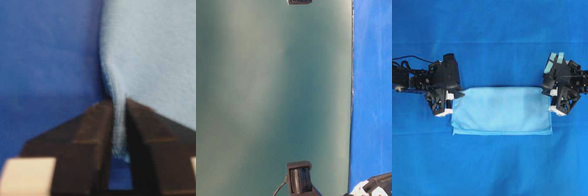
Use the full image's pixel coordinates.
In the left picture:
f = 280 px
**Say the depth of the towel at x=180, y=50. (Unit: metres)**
Roughly 0.172 m from the viewpoint.

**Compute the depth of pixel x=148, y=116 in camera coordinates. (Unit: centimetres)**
Looks like 11.0 cm.

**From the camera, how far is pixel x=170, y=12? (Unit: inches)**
Around 6.9 in.

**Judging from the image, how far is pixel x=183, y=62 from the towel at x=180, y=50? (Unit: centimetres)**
Roughly 0.8 cm in a straight line.

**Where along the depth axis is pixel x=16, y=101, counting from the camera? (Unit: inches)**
Approximately 6.0 in.

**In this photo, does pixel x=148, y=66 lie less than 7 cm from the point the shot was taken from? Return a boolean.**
false

